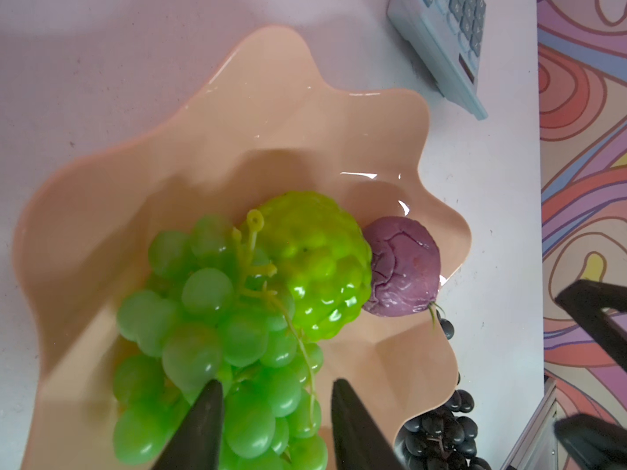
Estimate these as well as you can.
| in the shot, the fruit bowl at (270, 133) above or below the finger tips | above |
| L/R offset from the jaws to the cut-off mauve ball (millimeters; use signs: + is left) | -74 |
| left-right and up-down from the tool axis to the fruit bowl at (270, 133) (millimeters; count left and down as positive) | (+1, -63) |
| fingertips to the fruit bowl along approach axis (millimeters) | 87 |
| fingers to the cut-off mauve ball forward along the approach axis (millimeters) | 80 |
